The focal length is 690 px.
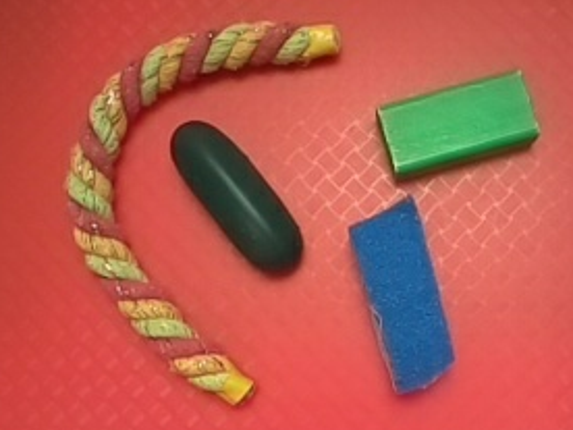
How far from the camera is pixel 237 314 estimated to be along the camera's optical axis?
28.6 centimetres

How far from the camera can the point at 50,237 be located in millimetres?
303

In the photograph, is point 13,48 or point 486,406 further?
point 13,48

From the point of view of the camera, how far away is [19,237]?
1.001 feet

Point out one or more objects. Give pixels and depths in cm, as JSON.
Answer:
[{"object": "pickle", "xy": [235, 198], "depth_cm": 27.6}]

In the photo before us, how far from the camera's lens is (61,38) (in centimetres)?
32.1

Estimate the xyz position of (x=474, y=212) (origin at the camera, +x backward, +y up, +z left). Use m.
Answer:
(-0.281, 0.002, -0.077)

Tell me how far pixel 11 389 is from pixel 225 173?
0.425 ft

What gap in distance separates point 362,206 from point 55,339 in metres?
0.141

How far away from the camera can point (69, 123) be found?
0.313m

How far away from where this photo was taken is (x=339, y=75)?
0.988 feet

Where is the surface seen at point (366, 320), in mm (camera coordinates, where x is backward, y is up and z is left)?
(-278, -43, -32)

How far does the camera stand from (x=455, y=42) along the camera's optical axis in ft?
0.974

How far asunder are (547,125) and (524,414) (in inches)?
4.76

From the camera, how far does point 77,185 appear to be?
0.948 feet

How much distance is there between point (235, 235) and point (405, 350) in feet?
0.268
